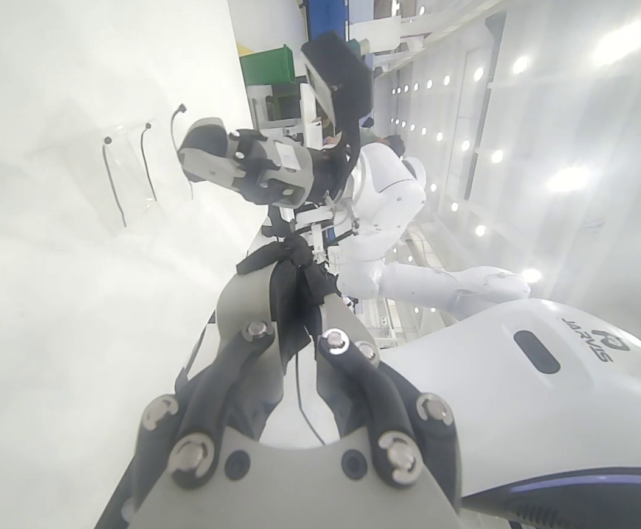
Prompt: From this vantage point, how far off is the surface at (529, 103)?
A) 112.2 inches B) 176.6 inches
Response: B

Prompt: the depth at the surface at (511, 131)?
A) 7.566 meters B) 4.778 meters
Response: B

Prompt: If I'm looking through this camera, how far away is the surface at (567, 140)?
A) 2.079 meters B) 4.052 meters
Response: B

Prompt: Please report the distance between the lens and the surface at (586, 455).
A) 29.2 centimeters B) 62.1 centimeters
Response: A

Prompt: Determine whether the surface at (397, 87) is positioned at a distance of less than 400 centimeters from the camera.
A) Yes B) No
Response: B

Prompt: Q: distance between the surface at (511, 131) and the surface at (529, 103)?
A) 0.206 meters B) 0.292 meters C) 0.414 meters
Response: C

